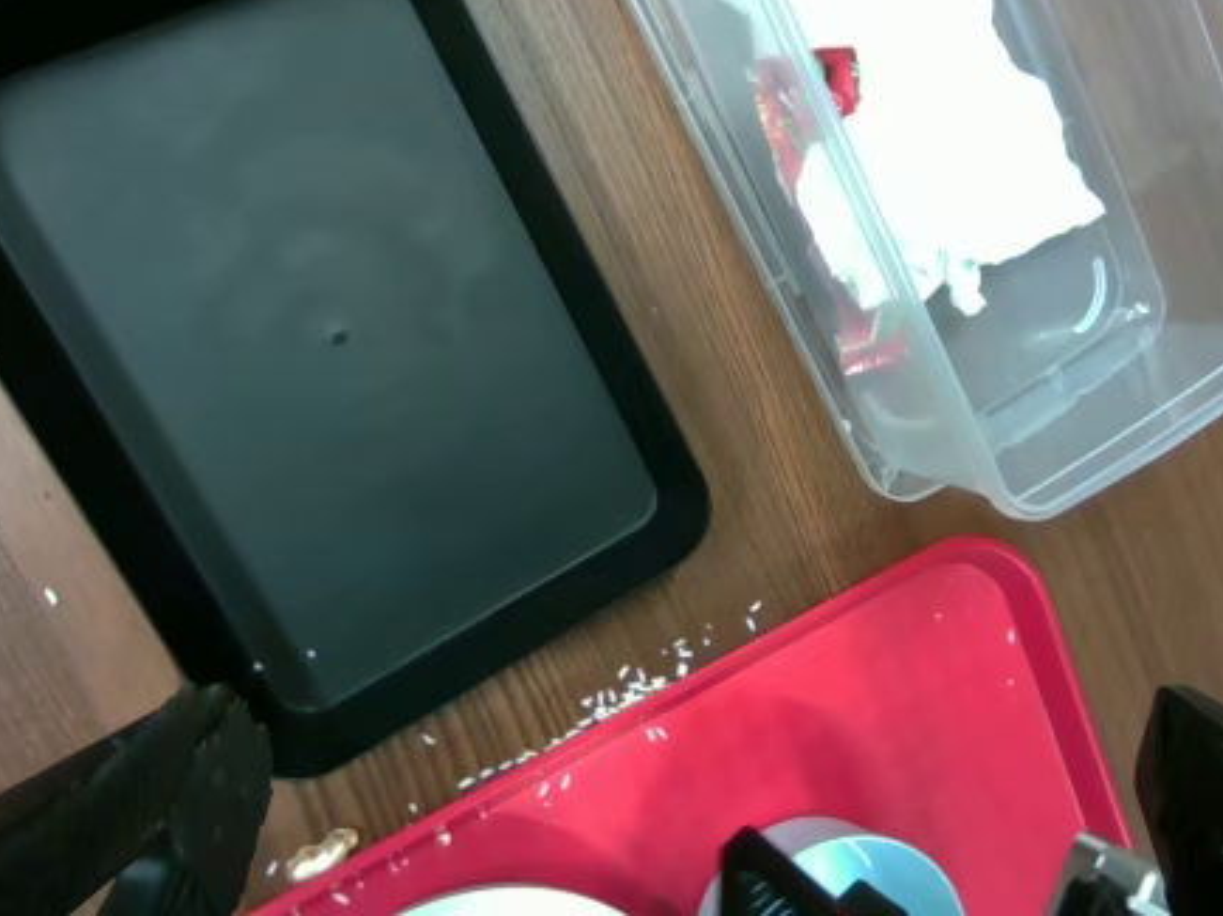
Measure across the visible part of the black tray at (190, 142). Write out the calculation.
Real span ≈ 20.3 cm
Edges: (37, 434), (531, 141)
Span in the image = √((531 - 37)² + (434 - 141)²) = 574 px
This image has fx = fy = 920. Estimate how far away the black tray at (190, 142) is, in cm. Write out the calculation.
Depth = focal length · real span / span in the image = 920 · 20.3 / 574 = 32.5 cm
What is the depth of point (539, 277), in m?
0.368
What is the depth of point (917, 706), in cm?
42.6
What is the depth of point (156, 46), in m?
0.324
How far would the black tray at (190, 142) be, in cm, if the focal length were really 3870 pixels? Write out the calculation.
Depth = focal length · real span / span in the image = 3870 · 20.3 / 574 = 136.9 cm
